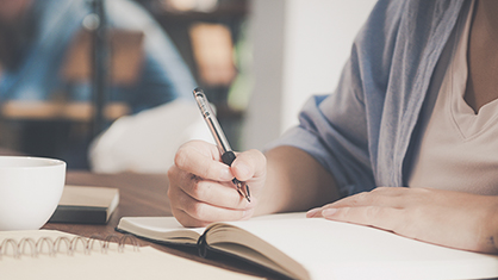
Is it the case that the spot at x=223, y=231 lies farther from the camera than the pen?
No
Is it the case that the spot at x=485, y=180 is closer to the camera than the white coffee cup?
No
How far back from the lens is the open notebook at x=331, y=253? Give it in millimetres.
550 mm
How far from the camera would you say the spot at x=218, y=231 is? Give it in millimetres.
593 mm
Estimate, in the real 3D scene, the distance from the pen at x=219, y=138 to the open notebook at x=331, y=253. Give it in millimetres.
192 mm
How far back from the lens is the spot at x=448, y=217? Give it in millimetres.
614 mm
